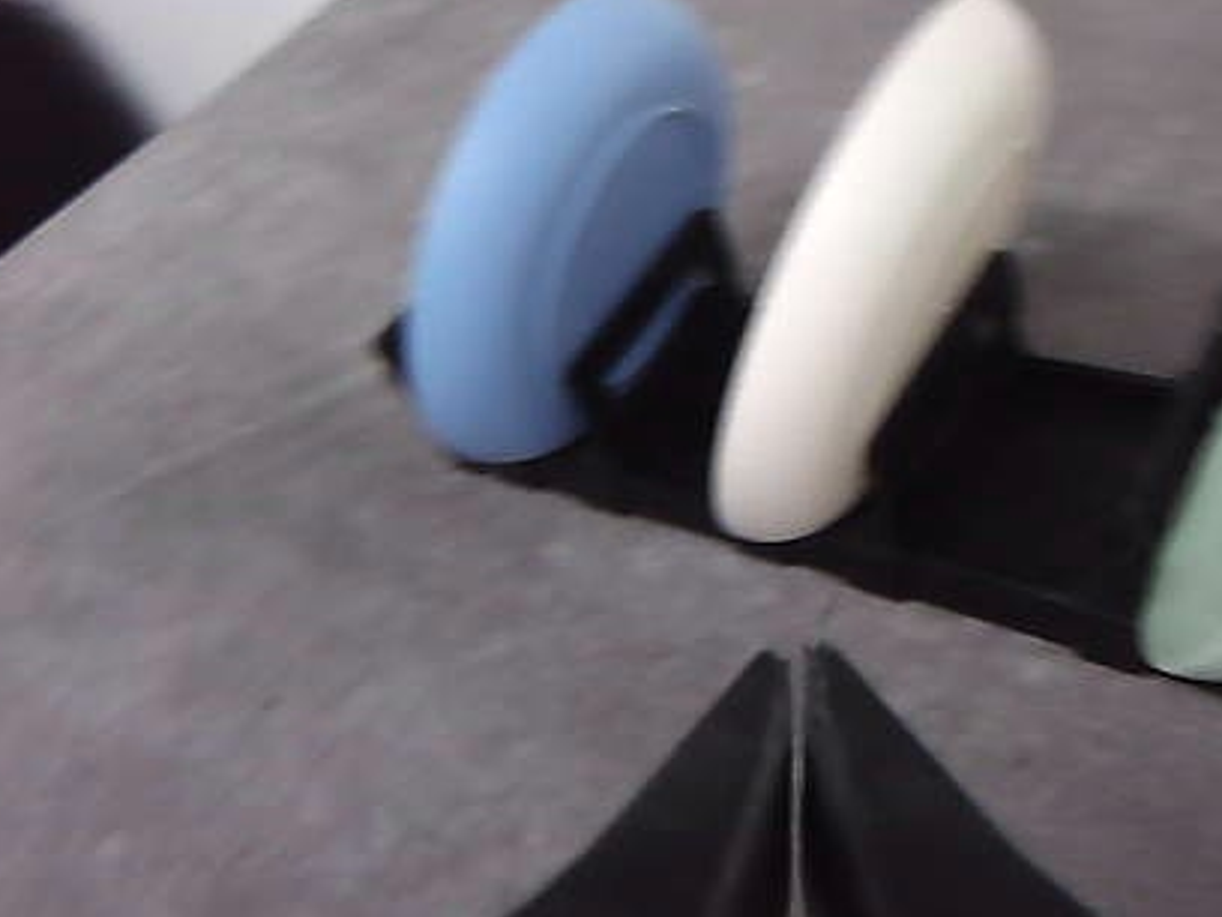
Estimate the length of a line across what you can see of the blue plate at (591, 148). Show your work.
Physical size ≈ 18.4 cm
Edge pixels: (428, 433), (684, 6)
Size in pixels = √((684 − 428)² + (433 − 6)²) = 498 px
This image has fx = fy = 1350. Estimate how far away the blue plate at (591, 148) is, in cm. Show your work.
Depth = focal length × physical size / size in pixels = 1350 × 18.4 / 498 = 49.9 cm
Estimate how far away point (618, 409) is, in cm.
54.1
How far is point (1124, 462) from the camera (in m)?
0.492
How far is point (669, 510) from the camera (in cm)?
53.5
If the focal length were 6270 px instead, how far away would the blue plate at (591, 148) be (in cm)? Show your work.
Depth = focal length × physical size / size in pixels = 6270 × 18.4 / 498 = 231.7 cm
